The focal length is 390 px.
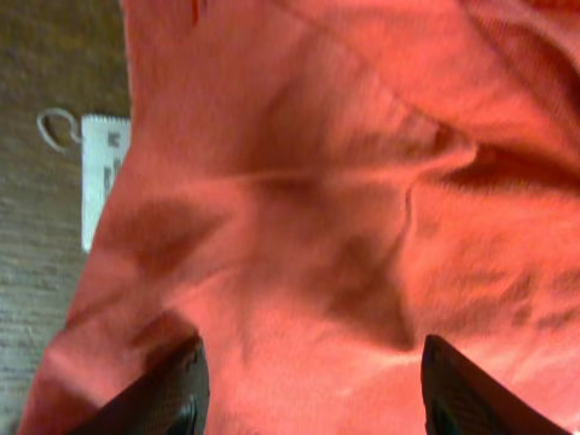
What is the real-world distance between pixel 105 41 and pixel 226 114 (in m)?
0.030

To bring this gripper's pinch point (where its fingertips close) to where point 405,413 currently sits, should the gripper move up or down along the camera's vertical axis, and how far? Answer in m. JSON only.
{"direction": "down", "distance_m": 0.032}

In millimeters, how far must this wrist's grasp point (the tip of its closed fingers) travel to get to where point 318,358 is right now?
23

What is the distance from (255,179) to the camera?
0.104m

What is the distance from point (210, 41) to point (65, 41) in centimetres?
3.1

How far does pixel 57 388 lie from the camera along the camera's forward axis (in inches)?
4.21

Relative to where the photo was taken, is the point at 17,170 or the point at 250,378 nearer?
the point at 17,170

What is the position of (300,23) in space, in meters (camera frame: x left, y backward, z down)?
(-0.003, -0.095, -0.047)

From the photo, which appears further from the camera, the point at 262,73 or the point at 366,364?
the point at 366,364

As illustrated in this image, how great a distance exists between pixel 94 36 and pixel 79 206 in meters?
0.039

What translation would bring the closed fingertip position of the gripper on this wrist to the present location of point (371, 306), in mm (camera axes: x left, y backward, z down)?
(-18, -20, -8)

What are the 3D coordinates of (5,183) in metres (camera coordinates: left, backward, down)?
(0.066, -0.095, -0.008)

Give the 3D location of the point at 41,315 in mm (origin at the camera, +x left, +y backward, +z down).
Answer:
(63, -104, 25)

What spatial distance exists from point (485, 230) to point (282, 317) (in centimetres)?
6.6

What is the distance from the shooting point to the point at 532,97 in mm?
105

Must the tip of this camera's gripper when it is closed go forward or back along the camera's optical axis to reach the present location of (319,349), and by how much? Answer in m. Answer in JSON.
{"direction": "forward", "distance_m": 0.021}

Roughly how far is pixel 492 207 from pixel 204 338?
0.299ft

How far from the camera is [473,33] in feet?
0.324

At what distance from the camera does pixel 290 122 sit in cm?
10.2

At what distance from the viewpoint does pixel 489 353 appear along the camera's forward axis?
12.4 centimetres

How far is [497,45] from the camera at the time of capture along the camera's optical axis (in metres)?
0.100

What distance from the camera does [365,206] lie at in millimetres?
108

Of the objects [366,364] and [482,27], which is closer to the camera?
[482,27]

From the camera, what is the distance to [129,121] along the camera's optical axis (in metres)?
0.095
